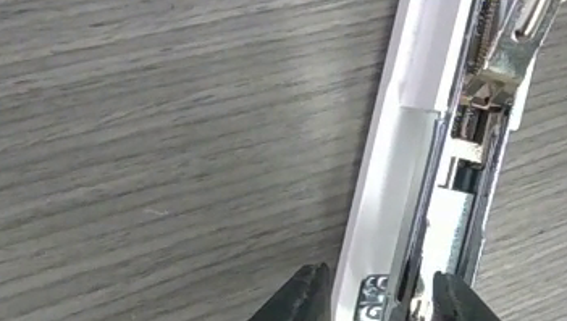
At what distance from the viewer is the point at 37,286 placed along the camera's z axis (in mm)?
158

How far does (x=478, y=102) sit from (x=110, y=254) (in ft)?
0.287

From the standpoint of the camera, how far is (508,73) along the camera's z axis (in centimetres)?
14.0

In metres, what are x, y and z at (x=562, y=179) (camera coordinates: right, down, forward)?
(0.078, 0.005, 0.186)

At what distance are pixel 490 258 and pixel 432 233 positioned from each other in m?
0.042

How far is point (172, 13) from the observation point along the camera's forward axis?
0.518 feet

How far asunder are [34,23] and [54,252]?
0.158 feet

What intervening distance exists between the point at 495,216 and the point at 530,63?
0.054m

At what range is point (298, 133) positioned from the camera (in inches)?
6.58

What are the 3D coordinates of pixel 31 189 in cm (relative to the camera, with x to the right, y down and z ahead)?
(-5.2, 0.6, 15.6)

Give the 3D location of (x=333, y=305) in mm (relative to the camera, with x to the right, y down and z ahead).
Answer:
(13, 36, 171)

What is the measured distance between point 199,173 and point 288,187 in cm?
2.1

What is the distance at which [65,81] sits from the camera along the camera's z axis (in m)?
0.155

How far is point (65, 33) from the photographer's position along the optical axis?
154mm

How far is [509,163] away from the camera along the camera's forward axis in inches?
7.13

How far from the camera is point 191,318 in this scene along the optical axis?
6.56 inches

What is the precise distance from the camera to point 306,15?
16.4 centimetres

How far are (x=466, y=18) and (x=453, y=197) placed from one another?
38 millimetres
